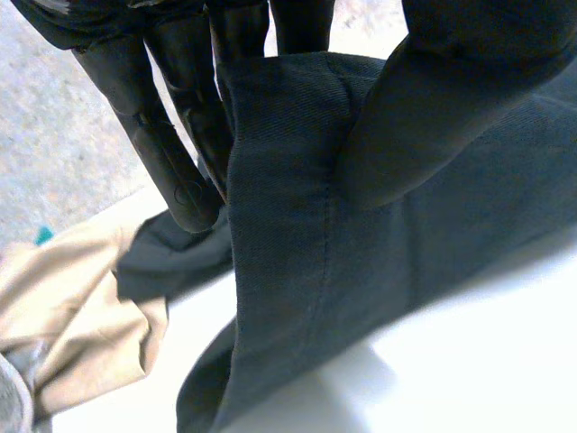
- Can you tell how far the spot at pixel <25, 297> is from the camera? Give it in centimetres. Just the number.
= 29.7
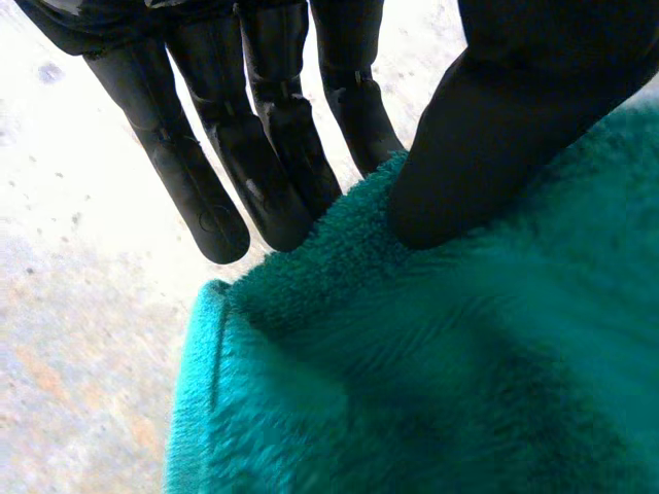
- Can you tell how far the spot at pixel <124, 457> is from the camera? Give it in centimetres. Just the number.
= 55.2
